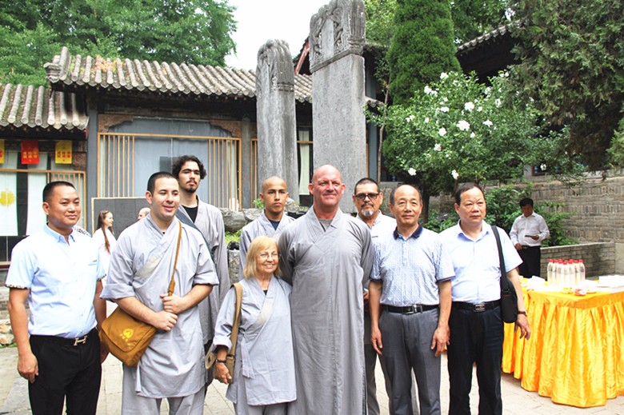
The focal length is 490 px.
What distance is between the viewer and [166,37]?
1841cm

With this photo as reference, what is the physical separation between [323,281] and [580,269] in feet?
9.96

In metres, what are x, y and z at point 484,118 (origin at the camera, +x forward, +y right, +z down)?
(8.77, 3.06, -1.57)

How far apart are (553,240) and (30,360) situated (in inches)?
417

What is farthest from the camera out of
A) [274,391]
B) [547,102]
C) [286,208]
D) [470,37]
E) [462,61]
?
[470,37]

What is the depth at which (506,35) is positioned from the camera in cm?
1095

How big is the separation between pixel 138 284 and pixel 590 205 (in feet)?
34.7

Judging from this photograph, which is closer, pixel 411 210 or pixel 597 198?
pixel 411 210

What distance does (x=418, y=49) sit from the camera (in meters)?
11.4

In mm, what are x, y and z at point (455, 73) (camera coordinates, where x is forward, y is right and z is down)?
(9867, 2865, -2682)

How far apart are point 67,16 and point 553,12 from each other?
1846 cm

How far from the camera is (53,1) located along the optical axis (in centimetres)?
1859

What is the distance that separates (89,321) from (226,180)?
831 cm

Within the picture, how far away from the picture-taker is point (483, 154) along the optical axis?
8.64 meters

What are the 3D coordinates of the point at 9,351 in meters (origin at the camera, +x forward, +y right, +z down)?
(6.72, -4.11, 1.96)

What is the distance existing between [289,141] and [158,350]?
21.5ft

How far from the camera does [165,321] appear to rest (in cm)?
276

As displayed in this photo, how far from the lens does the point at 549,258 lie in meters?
9.75

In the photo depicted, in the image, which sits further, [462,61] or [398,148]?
[462,61]

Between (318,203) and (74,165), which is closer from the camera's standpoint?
(318,203)

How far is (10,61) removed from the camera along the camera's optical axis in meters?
15.4

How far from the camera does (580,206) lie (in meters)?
10.9

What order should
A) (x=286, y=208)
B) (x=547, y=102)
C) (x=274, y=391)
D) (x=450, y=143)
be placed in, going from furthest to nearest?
1. (x=450, y=143)
2. (x=286, y=208)
3. (x=547, y=102)
4. (x=274, y=391)
